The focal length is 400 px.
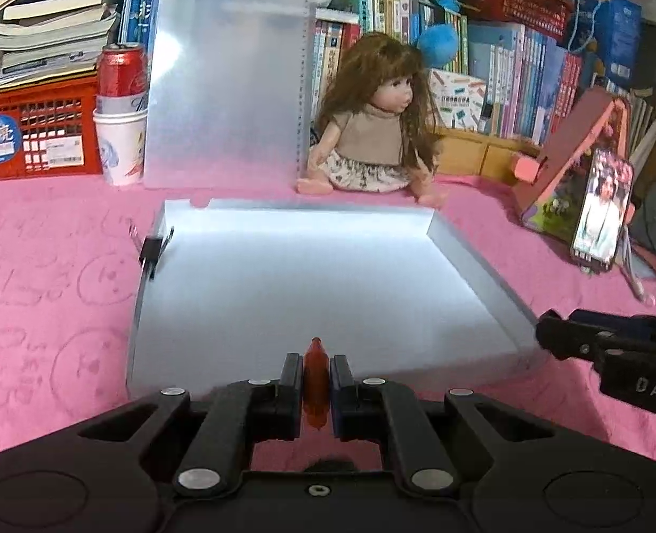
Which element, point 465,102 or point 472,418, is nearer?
point 472,418

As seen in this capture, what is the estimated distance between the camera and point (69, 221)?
371mm

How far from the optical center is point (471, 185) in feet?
2.193

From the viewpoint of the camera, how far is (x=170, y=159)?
46.4 cm

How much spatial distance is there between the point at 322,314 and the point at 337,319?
1.3 cm

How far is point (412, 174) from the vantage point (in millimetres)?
555

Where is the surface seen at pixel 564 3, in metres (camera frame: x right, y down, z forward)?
(0.477, -0.524, 0.559)

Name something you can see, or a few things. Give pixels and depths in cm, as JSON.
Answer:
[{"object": "open grey box", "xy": [267, 273], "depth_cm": 34.4}, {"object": "black binder clip", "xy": [153, 251], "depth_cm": 29.1}, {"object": "box lid", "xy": [312, 296], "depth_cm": 32.8}, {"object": "red crate", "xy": [1, 128], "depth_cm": 40.9}, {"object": "doll", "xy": [374, 128], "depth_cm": 52.9}, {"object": "stand", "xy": [560, 151], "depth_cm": 51.0}]

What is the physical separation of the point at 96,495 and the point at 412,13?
2.379ft

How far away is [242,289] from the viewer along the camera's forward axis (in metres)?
0.319

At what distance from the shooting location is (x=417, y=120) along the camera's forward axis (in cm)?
53.7

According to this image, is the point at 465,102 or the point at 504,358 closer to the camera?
the point at 504,358

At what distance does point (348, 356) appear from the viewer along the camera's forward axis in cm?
27.9

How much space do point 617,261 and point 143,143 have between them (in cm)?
72.0

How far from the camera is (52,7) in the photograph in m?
0.339

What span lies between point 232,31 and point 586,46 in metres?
0.729

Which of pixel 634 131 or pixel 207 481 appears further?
pixel 634 131

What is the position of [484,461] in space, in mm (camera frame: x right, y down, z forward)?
(31, 38, 67)
